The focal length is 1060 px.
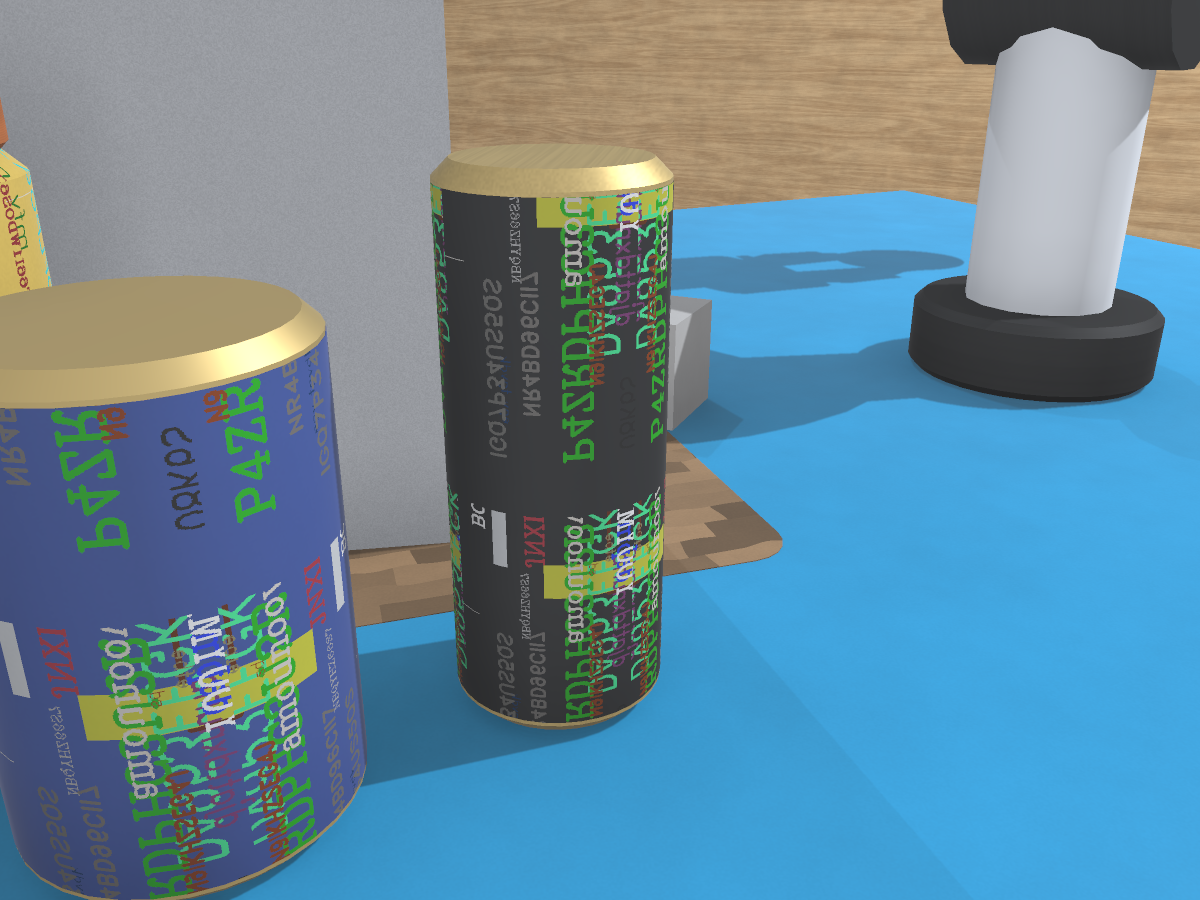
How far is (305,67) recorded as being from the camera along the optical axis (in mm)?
290

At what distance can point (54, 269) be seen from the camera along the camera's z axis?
298 mm

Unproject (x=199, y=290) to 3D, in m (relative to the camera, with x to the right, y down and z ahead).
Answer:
(-0.082, -0.032, 0.216)

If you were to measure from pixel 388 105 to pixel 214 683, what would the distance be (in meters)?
0.175

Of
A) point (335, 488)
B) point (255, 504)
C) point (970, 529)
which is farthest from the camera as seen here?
point (970, 529)

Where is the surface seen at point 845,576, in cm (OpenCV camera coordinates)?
(7.7, 4.0, 33.2)

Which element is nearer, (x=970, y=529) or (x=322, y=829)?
(x=322, y=829)

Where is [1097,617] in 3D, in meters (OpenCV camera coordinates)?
(0.145, 0.049, 0.309)

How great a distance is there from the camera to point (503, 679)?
25.3 cm

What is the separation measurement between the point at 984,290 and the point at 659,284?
326mm

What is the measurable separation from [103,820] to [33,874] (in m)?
0.036

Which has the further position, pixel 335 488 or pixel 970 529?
pixel 970 529

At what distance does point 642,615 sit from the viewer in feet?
0.835

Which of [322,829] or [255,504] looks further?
[322,829]

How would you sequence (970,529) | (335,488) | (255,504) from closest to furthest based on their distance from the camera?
(255,504) → (335,488) → (970,529)

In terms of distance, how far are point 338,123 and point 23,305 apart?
0.119 meters

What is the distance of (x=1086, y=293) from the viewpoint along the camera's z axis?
1.591 feet

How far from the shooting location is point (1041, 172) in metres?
0.469

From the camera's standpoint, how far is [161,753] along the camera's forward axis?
0.192 metres

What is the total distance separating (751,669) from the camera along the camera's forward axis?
0.284 meters

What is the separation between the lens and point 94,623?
180 millimetres

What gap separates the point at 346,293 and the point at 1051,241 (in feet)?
1.066

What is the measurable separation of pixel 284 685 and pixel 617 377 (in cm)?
9.1
